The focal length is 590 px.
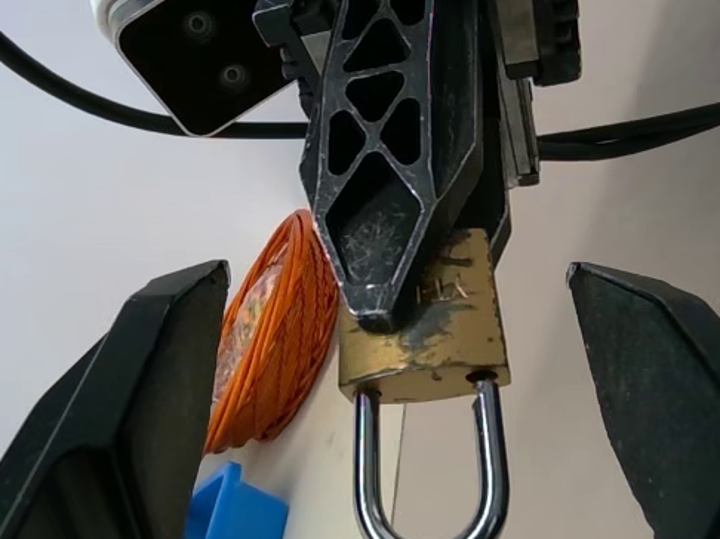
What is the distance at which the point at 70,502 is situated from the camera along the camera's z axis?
0.061 meters

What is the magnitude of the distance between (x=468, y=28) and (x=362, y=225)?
0.140ft

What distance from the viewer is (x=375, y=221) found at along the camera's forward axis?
9.1 centimetres

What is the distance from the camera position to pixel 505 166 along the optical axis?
0.131 m

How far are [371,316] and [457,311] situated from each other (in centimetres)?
1.3

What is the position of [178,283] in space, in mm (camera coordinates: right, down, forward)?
(-27, 2, 87)

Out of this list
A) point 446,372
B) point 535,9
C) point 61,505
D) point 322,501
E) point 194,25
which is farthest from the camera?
point 322,501

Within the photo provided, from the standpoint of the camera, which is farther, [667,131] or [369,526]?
[667,131]

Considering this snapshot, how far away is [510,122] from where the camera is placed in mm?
135

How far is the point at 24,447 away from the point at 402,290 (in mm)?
50

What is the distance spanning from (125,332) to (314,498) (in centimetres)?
39.0

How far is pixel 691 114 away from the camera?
17.3 cm

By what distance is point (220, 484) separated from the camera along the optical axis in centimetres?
48.0

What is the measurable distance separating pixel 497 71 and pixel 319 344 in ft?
1.392

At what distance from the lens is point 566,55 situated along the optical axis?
4.79 inches

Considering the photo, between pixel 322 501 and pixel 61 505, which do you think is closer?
pixel 61 505

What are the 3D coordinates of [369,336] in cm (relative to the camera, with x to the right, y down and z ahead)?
(0.1, 1.0, 8.8)

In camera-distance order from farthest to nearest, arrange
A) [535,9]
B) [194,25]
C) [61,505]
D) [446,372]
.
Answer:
[194,25]
[535,9]
[446,372]
[61,505]

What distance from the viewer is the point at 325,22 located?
0.409ft

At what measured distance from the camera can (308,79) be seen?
14.1 cm

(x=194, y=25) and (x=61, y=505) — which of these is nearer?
(x=61, y=505)

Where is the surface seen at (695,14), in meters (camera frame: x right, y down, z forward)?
(0.156, -0.119, 0.271)

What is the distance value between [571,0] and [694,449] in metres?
0.085
